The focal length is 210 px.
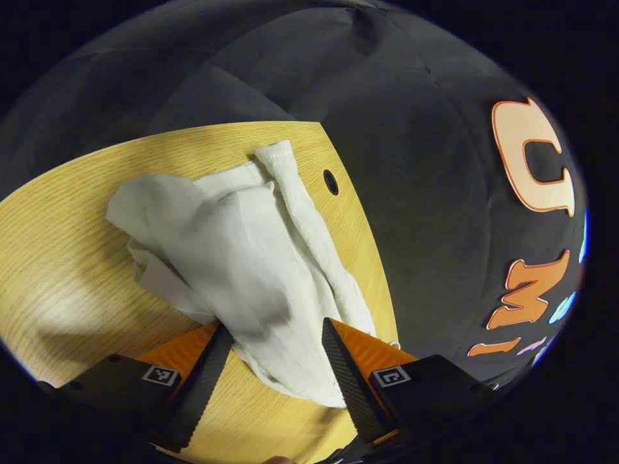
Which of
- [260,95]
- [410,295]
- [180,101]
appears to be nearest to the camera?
[180,101]

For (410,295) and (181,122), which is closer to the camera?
(181,122)

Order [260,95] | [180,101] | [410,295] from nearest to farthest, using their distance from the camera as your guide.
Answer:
[180,101] → [260,95] → [410,295]

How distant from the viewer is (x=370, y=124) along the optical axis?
16.68 inches

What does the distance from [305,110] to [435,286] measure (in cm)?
70.3

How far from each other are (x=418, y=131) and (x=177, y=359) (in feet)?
1.794

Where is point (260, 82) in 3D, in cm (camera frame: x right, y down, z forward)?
(-11.3, -48.3, 42.9)

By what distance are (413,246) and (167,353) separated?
594mm

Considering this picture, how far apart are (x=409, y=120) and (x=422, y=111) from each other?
0.151 ft

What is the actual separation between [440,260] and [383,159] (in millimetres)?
347

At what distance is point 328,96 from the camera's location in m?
0.421

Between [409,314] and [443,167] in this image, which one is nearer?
[443,167]

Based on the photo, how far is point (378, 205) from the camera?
1.769ft

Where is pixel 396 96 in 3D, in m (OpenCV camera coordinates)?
(0.217, -0.344, 0.342)

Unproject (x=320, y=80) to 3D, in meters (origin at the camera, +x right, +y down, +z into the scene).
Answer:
(0.052, -0.439, 0.394)

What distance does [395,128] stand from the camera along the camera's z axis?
1.307 feet

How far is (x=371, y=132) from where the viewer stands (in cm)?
43.7

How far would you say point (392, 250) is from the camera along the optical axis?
1.923 ft

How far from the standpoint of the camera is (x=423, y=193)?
1.459 ft

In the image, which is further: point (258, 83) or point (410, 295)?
point (410, 295)

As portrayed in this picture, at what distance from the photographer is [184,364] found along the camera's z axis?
0.203ft

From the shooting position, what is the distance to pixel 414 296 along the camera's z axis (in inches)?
24.51

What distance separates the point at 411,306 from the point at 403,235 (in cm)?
33.9
